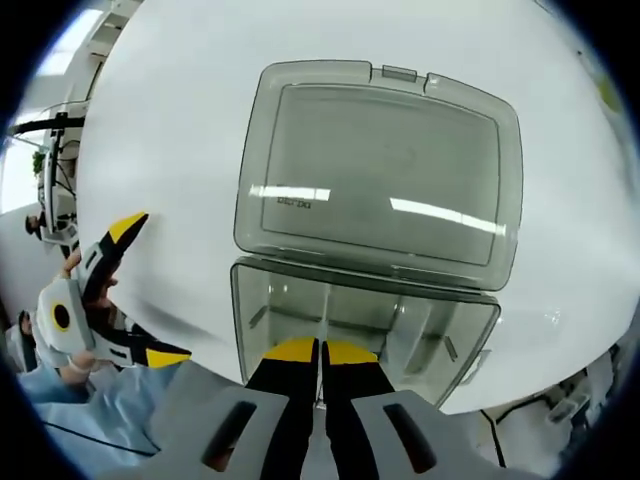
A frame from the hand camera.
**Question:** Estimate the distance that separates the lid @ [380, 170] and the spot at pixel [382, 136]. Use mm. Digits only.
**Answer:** 19

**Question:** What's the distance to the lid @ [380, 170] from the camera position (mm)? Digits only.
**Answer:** 104

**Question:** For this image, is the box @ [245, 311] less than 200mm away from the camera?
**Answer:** Yes

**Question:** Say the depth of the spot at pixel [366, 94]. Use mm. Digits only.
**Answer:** 95

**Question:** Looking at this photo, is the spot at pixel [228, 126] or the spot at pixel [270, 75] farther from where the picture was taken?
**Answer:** spot at pixel [228, 126]

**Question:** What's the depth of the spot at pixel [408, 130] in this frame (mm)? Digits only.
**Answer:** 96

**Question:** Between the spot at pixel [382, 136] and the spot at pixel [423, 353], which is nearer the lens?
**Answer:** spot at pixel [382, 136]

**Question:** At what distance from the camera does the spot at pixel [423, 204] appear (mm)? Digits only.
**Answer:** 103

